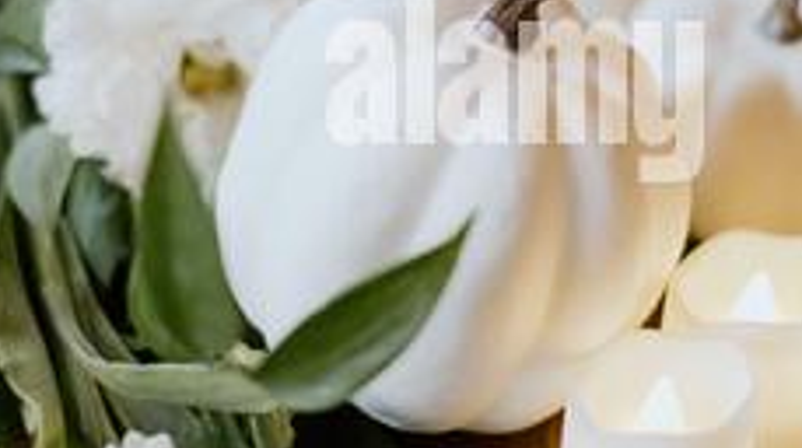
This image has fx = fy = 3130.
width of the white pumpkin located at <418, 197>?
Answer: 0.084 m
